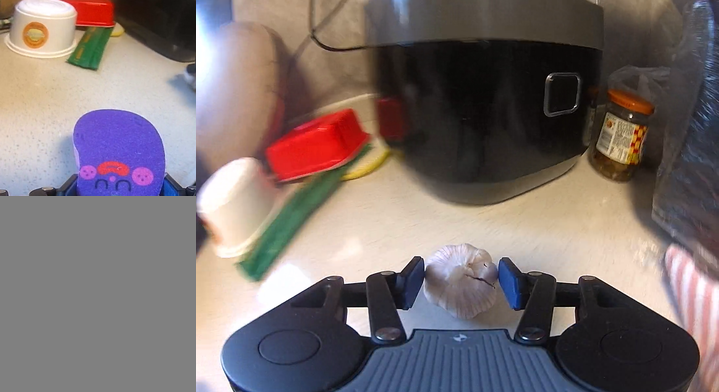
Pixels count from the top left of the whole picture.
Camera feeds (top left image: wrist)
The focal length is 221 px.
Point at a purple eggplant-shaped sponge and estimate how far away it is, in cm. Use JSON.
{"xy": [118, 149], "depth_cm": 13.2}
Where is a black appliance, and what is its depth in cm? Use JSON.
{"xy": [170, 14], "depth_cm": 47.6}
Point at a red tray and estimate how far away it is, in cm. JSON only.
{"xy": [89, 8], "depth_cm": 44.9}
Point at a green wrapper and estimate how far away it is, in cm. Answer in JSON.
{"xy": [92, 49], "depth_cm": 41.0}
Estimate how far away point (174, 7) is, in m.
0.46
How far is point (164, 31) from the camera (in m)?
0.51
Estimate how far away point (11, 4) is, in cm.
38.7
